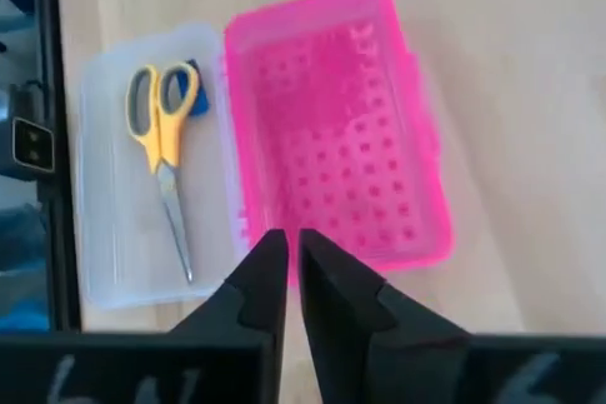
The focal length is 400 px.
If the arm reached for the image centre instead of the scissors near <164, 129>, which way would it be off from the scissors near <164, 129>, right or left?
right

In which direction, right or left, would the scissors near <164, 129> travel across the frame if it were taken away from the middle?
left

